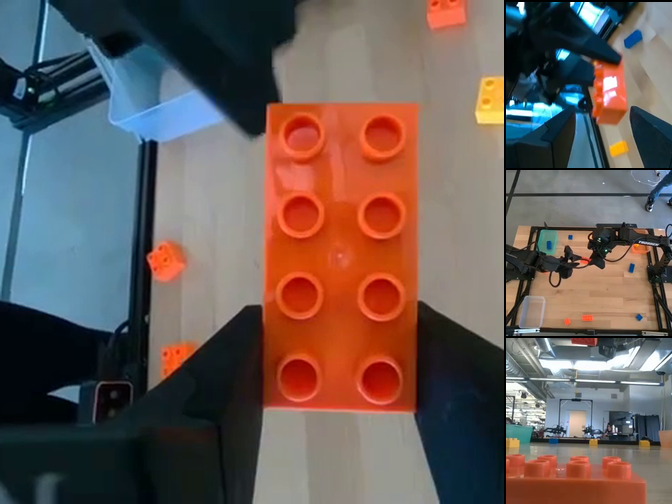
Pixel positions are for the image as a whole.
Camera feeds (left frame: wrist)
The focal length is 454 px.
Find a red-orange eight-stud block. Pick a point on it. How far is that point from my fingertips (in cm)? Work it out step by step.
Where the fingertips would meet: pixel (335, 327), depth ≈ 10.9 cm
Red-orange eight-stud block: pixel (343, 258), depth ≈ 9.3 cm
Ahead = object depth − fingertip depth = 9.3 − 10.9 = -1.6 cm
Right of the fingertips ≈ 0.0 cm
Down from the fingertips ≈ -1.7 cm
Distance = √(ahead² + right² + down²) = √((-1.6)² + 0.0² + (-1.7)²) = 2.3 cm
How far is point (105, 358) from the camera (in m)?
0.474
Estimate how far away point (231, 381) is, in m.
0.068
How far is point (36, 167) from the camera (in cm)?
224.9
